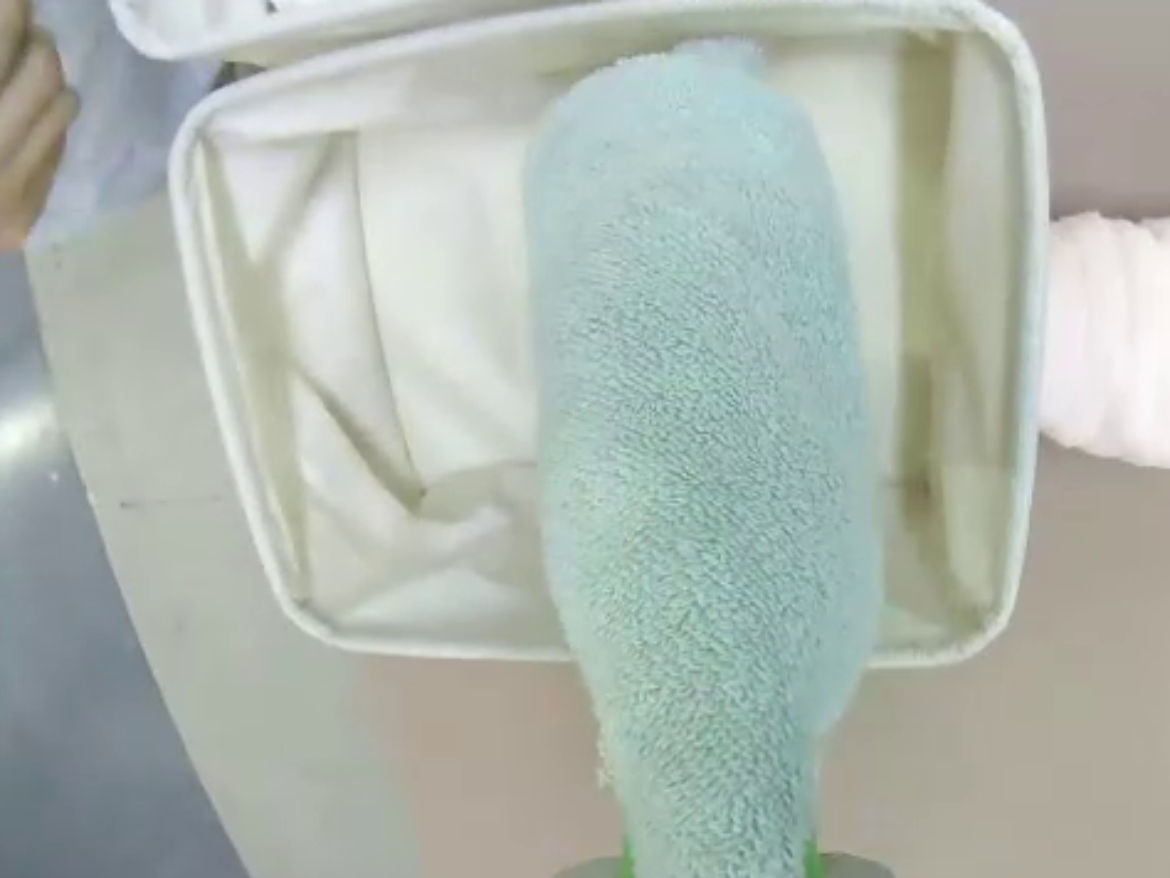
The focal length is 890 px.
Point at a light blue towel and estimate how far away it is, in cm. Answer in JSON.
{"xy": [707, 442], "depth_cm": 14.1}
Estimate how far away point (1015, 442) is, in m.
0.264
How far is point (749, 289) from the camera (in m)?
0.152
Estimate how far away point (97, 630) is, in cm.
163.3
